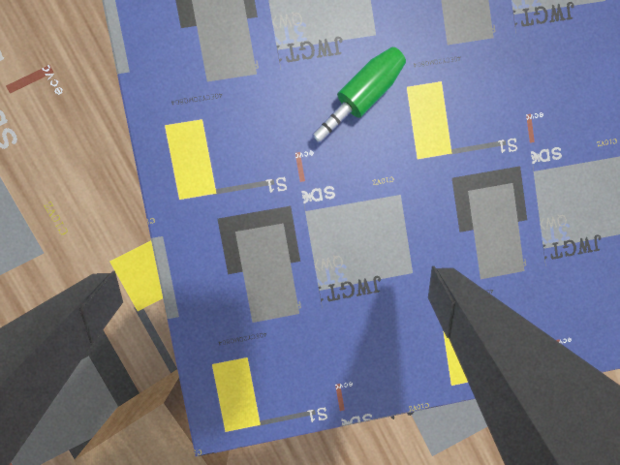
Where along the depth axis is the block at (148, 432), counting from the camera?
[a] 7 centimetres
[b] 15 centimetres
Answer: [b] 15 centimetres
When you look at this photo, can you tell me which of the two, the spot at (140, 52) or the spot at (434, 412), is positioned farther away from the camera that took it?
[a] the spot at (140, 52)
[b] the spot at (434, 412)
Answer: [b] the spot at (434, 412)
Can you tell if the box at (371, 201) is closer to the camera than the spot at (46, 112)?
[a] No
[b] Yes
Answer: [b] Yes
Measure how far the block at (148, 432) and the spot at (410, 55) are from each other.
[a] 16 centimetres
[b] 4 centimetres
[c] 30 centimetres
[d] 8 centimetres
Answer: [a] 16 centimetres
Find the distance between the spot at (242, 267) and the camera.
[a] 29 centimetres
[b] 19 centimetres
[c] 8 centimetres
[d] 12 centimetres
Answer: [d] 12 centimetres
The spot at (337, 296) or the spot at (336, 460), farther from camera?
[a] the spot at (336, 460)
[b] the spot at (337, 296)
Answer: [a] the spot at (336, 460)
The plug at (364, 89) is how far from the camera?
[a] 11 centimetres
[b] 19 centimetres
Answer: [a] 11 centimetres
